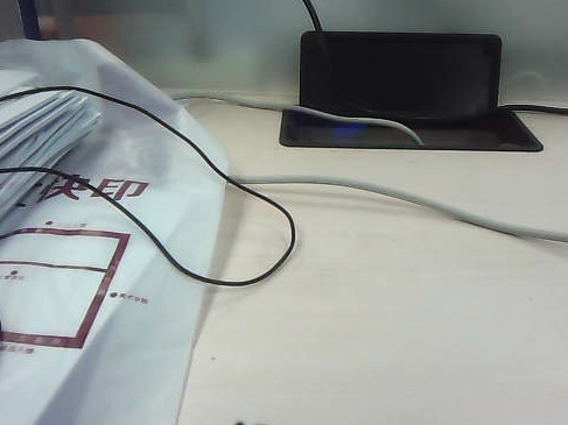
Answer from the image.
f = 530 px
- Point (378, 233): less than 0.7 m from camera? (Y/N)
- Y.
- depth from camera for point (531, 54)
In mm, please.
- 620 mm.
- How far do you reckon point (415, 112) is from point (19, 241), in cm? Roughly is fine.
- 43 cm.
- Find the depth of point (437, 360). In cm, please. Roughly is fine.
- 29 cm.
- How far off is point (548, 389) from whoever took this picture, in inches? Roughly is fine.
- 11 in.
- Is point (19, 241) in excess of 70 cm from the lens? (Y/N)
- N.
